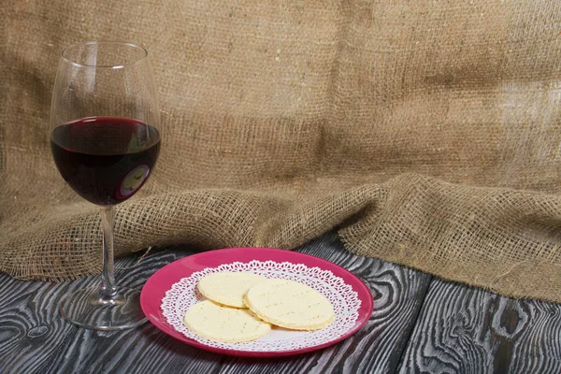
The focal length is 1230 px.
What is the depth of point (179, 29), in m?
1.205
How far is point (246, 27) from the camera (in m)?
1.206
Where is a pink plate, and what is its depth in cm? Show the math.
Location: (267, 265)
Opposite edges: (142, 293), (372, 304)
Span in the image = √((372 - 142)² + (304 - 293)²) = 230 px
True span ≈ 18.4 cm
Depth = focal length × true span / span in the image = 1230 × 18.4 / 230 = 98.4 cm
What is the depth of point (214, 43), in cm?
121.0
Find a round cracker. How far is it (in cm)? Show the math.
Location: (224, 323)
Opposite edges: (184, 316), (269, 330)
Span in the image = √((269 - 184)² + (330 - 316)²) = 86 px
True span ≈ 6.4 cm
Depth = focal length × true span / span in the image = 1230 × 6.4 / 86 = 91.5 cm
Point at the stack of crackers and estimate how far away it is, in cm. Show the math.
Location: (254, 308)
Opposite edges: (185, 313), (331, 306)
Span in the image = √((331 - 185)² + (313 - 306)²) = 146 px
True span ≈ 11.1 cm
Depth = focal length × true span / span in the image = 1230 × 11.1 / 146 = 93.5 cm
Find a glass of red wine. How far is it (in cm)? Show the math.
Location: (104, 157)
Opposite edges: (104, 42), (104, 328)
Span in the image = 328 - 42 = 286 px
True span ≈ 21.3 cm
Depth = focal length × true span / span in the image = 1230 × 21.3 / 286 = 91.6 cm
